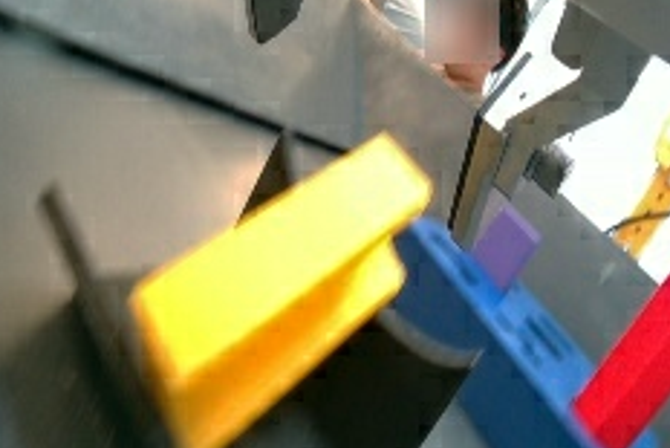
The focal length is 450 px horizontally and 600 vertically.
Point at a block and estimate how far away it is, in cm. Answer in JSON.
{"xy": [226, 328], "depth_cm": 12.4}
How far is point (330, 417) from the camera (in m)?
0.199
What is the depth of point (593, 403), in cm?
31.0
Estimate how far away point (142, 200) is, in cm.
24.7
